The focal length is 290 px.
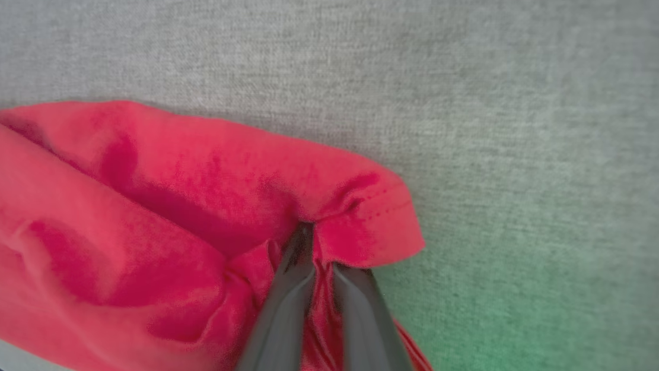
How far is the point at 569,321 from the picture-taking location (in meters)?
0.078

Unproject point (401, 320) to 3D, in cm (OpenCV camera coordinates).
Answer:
(2.2, 4.1, 9.0)

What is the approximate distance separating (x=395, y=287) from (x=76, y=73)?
5.93 inches

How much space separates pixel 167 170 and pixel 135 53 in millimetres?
49

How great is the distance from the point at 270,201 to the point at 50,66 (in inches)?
4.96

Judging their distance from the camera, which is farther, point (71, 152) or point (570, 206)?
point (71, 152)

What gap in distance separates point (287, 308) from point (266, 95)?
6.3cm

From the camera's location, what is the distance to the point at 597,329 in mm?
76

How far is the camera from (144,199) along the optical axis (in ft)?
0.340

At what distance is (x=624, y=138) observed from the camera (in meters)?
0.070

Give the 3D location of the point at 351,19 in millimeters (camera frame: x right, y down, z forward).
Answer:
(6, -48, 83)

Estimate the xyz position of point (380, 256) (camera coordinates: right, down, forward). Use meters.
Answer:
(0.013, 0.019, 0.079)

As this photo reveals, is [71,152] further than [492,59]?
Yes

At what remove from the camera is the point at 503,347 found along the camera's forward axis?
0.274 feet

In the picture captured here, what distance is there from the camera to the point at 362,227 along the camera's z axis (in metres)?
0.079

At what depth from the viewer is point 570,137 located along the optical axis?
0.072 meters

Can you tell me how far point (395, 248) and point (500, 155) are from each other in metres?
0.036

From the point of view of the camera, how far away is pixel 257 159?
0.086 m

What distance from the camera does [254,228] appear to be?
9.3 cm

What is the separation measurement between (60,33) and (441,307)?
183mm
